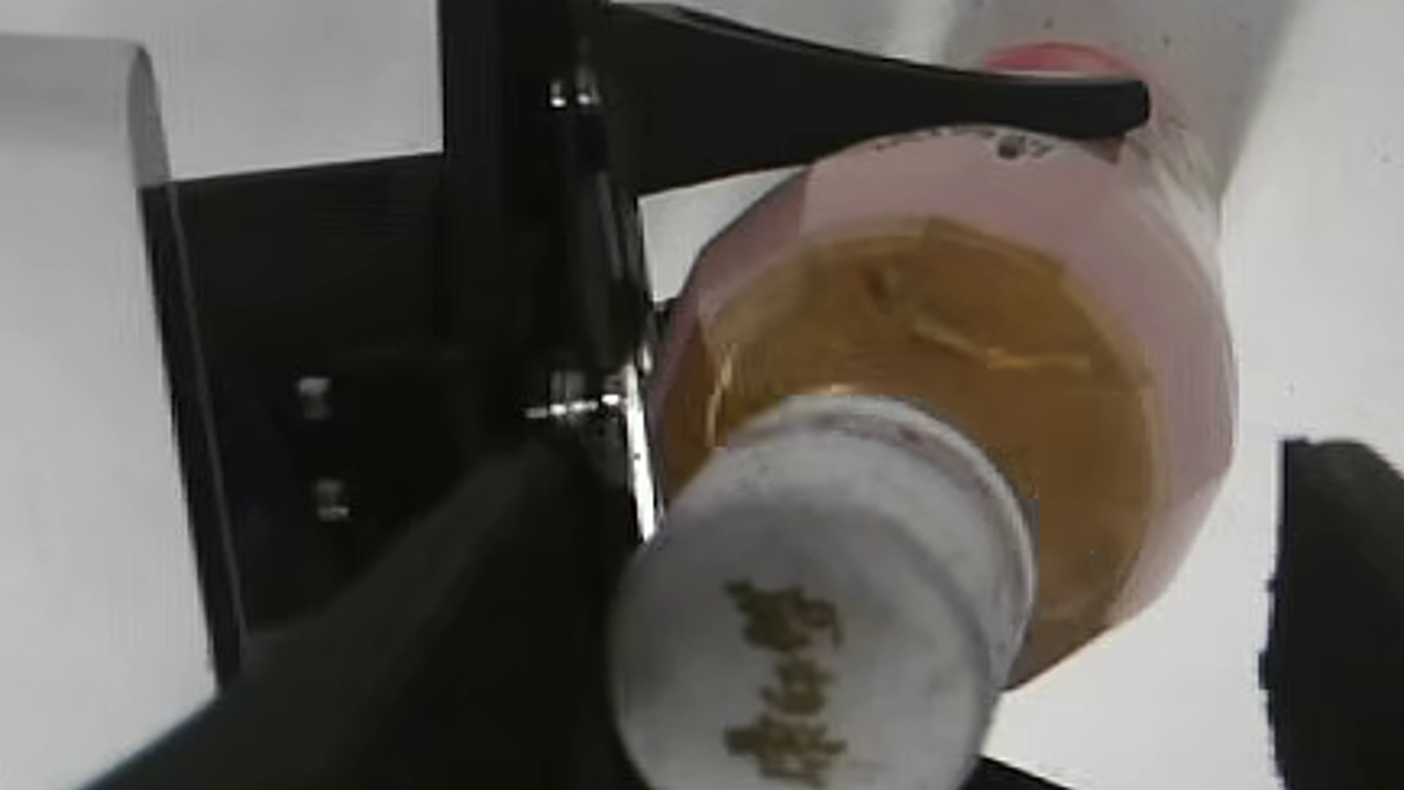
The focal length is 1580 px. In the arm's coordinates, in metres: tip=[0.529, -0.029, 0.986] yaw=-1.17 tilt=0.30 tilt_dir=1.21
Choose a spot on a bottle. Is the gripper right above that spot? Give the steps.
Bottle: at (965, 357)
Where the gripper would land: (927, 565)
Offset right in the image ≈ 0.000 m
Offset up in the image ≈ 0.010 m
Image right, in the arm's axes = (cos(yaw), sin(yaw)) = (cos(-1.17), sin(-1.17)) = (0.390, -0.921)
Image up, in the arm's axes = (-sin(yaw), cos(yaw)) = (0.921, 0.390)
Move = offset right * image right + offset up * image up = 0.000 * (0.390, -0.921) + 0.010 * (0.921, 0.390) = (0.009, 0.004) m
Target = tip + move = (0.529, -0.029) + (0.009, 0.004) = (0.538, -0.025) m
Length of the move = sqrt(0.009^2 + 0.004^2) = 0.010 m
Lined up (within 0.02 m)? 0.010 < 0.02, so yes
